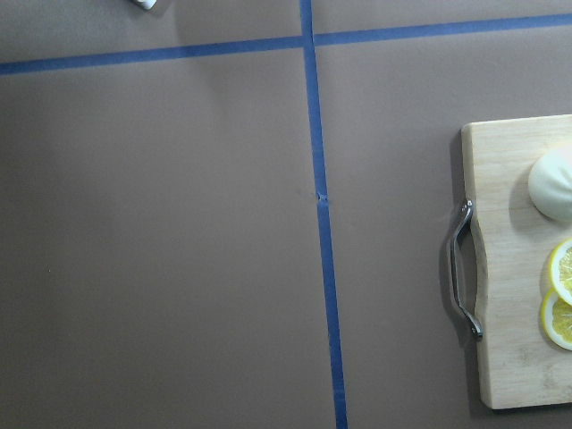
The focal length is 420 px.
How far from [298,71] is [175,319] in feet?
0.767

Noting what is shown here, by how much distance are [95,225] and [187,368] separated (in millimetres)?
144

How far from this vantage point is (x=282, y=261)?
0.353 meters

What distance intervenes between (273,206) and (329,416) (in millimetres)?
185

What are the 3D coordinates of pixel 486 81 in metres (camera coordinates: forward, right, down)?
(0.351, 0.169, -0.114)

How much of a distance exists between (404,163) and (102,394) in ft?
1.064

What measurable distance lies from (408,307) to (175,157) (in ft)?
0.771

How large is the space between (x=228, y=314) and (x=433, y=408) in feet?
0.637

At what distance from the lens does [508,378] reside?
340 mm

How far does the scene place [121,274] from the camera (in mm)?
353

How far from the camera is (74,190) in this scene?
0.351 metres

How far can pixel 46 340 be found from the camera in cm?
35.3

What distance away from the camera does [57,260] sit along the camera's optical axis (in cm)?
35.2

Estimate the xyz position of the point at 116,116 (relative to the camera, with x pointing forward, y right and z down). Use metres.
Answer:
(0.350, -0.143, -0.084)

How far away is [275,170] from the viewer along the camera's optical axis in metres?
0.352

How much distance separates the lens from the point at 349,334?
0.355 meters

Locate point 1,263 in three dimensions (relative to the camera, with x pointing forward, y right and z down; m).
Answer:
(0.351, -0.242, 0.039)

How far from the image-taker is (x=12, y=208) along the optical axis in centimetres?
35.1
